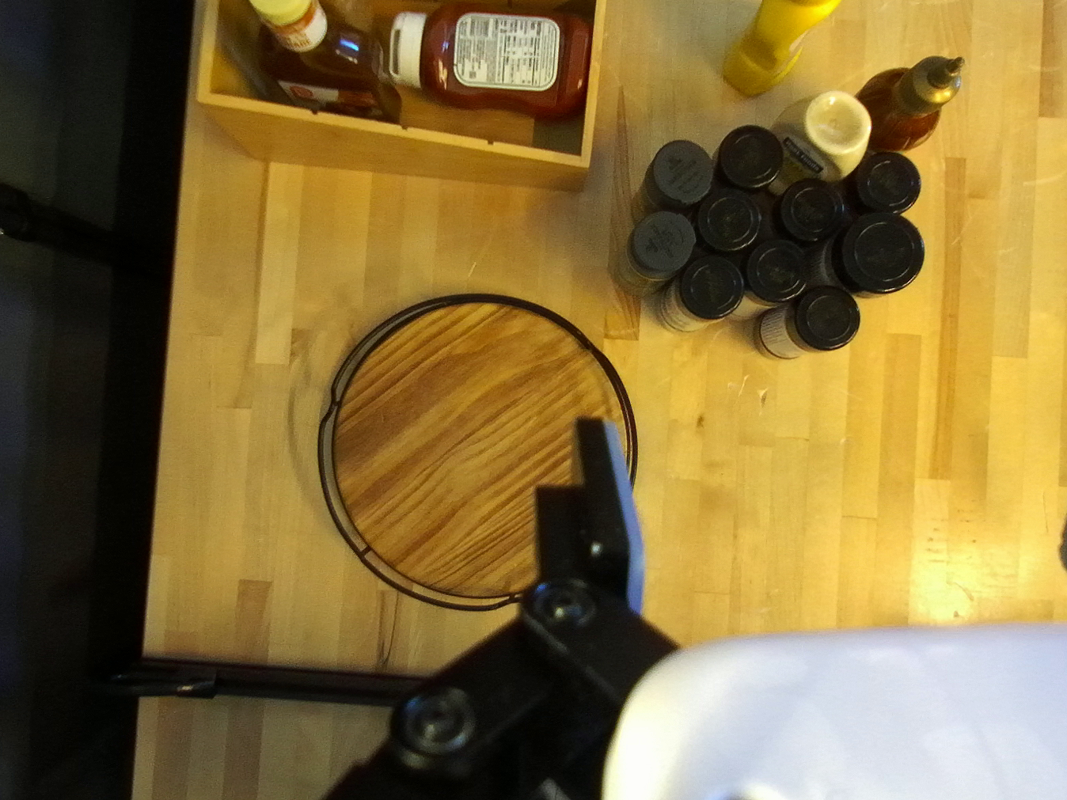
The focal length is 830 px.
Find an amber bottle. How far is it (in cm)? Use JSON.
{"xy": [903, 95], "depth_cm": 53.6}
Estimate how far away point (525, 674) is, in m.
0.102
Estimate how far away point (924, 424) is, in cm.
66.6
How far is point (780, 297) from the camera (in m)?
0.563
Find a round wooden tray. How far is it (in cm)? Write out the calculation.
Pixel: (465, 385)
Edges: (358, 555), (574, 326)
Apparent span = √((574 − 358)² + (555 − 326)²) = 315 px
True span ≈ 24.5 cm
Distance from the camera = focal length × true span ÷ apparent span = 830 × 24.5 ÷ 315 = 64.6 cm
